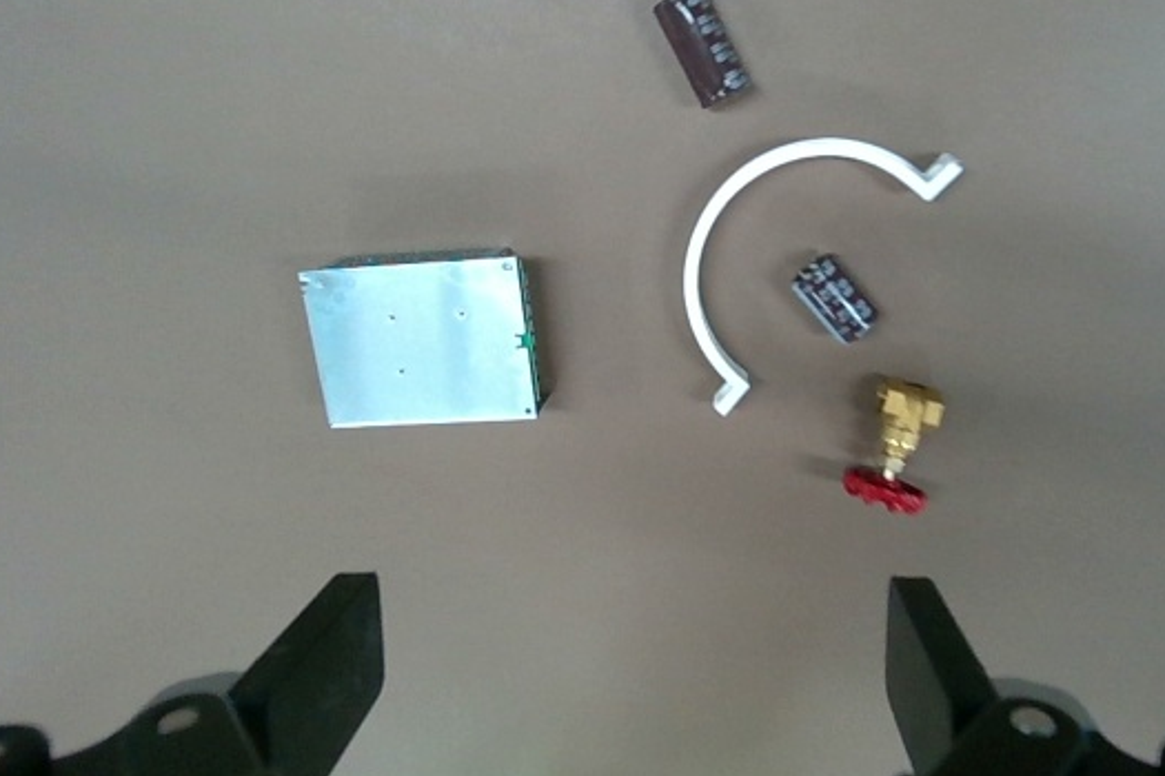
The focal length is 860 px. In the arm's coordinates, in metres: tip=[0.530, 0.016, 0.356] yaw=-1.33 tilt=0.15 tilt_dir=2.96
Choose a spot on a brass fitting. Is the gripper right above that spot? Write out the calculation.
Brass fitting: pixel (910, 409)
Spot straight below the gripper: (707, 269)
Error right in the picture ≈ 0.119 m
Error up in the picture ≈ -0.080 m
Picture right, in the arm's axes = (cos(yaw), sin(yaw)) = (cos(-1.33), sin(-1.33)) = (0.238, -0.971)
Picture up, in the arm's axes = (-sin(yaw), cos(yaw)) = (0.971, 0.238)
Move = error right · picture right + error up · picture up = 0.119 · (0.238, -0.971) + (-0.080) · (0.971, 0.238) = (-0.049, -0.135) m
New position = tip + move = (0.530, 0.016) + (-0.049, -0.135) = (0.481, -0.119) m
Length of the move = √((-0.049)² + (-0.135)²) = 0.144 m
Lined up (within 0.02 m)? 0.144 ≥ 0.02, so no
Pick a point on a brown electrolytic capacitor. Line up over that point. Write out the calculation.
Brown electrolytic capacitor: pixel (693, 27)
Spot straight below the gripper: (707, 269)
Error right in the picture ≈ -0.003 m
Error up in the picture ≈ 0.137 m
Picture right, in the arm's axes = (cos(yaw), sin(yaw)) = (cos(-1.33), sin(-1.33)) = (0.238, -0.971)
Picture up, in the arm's axes = (-sin(yaw), cos(yaw)) = (0.971, 0.238)
Move = error right · picture right + error up · picture up = -0.003 · (0.238, -0.971) + 0.137 · (0.971, 0.238) = (0.132, 0.036) m
New position = tip + move = (0.530, 0.016) + (0.132, 0.036) = (0.662, 0.052) m
Length of the move = √(0.132² + 0.036²) = 0.137 m
Lined up already (within 0.02 m)? 0.137 ≥ 0.02, so no
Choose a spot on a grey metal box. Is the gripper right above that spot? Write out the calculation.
Grey metal box: pixel (422, 338)
Spot straight below the gripper: (707, 269)
Error right in the picture ≈ -0.165 m
Error up in the picture ≈ -0.033 m
Picture right, in the arm's axes = (cos(yaw), sin(yaw)) = (cos(-1.33), sin(-1.33)) = (0.238, -0.971)
Picture up, in the arm's axes = (-sin(yaw), cos(yaw)) = (0.971, 0.238)
Move = error right · picture right + error up · picture up = -0.165 · (0.238, -0.971) + (-0.033) · (0.971, 0.238) = (-0.071, 0.152) m
New position = tip + move = (0.530, 0.016) + (-0.071, 0.152) = (0.459, 0.168) m
Length of the move = √((-0.071)² + 0.152²) = 0.168 m
Lined up (within 0.02 m)? 0.168 ≥ 0.02, so no
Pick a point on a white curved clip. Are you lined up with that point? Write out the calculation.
White curved clip: pixel (944, 171)
Spot straight below the gripper: (707, 269)
Error right in the picture ≈ 0.133 m
Error up in the picture ≈ 0.058 m
Picture right, in the arm's axes = (cos(yaw), sin(yaw)) = (cos(-1.33), sin(-1.33)) = (0.238, -0.971)
Picture up, in the arm's axes = (-sin(yaw), cos(yaw)) = (0.971, 0.238)
Move = error right · picture right + error up · picture up = 0.133 · (0.238, -0.971) + 0.058 · (0.971, 0.238) = (0.088, -0.115) m
New position = tip + move = (0.530, 0.016) + (0.088, -0.115) = (0.618, -0.099) m
Length of the move = √(0.088² + (-0.115)²) = 0.145 m
Lined up (within 0.02 m)? 0.145 ≥ 0.02, so no
